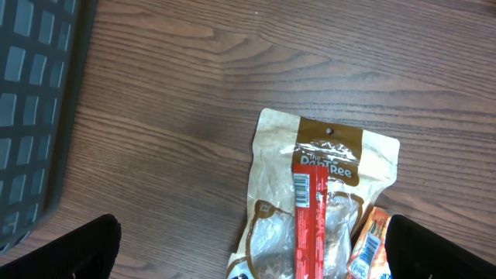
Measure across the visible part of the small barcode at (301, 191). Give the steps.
Actual size ≈ 3.2 cm
Endpoints: (301, 173), (301, 206)
Size in the image = 206 - 173 = 33 px
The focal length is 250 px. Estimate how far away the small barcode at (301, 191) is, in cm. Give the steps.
Distance = focal length * actual size / size in the image = 250 * 3.2 / 33 = 24.2 cm
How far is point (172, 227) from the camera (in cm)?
29.7
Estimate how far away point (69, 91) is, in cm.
26.8
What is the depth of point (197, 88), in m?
0.28
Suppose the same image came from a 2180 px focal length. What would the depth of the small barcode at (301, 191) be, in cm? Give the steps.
Distance = focal length * actual size / size in the image = 2180 * 3.2 / 33 = 211.4 cm
